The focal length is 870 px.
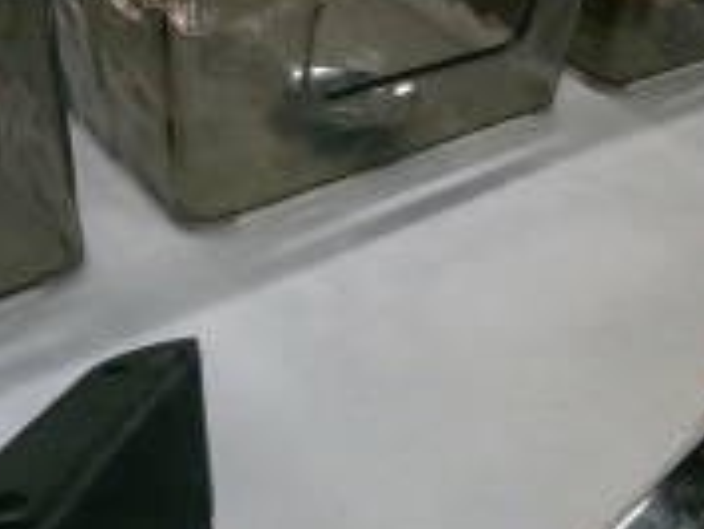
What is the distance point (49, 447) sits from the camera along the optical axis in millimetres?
75

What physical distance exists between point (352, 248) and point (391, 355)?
41mm

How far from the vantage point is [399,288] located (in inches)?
8.99

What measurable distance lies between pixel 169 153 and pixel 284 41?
40 mm

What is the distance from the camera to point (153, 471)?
80 millimetres

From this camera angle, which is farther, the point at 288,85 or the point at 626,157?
the point at 626,157

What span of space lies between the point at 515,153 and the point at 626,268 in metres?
0.061

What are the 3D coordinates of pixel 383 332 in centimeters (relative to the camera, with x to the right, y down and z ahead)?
(0.8, 1.7, 21.4)

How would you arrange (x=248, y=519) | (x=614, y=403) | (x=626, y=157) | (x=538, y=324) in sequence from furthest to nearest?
(x=626, y=157) > (x=538, y=324) > (x=614, y=403) > (x=248, y=519)

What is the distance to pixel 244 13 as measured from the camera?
20.2 centimetres

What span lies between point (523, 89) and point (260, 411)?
153 mm

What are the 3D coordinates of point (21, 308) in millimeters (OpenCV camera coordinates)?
(-75, 11, 210)

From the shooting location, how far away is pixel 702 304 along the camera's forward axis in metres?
0.234

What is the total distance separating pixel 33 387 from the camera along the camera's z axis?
0.192 meters

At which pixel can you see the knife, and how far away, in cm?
(670, 523), 17.5 cm

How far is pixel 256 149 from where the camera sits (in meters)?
0.228

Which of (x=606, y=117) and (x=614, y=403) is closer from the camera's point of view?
(x=614, y=403)

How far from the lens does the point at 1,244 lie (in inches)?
7.87
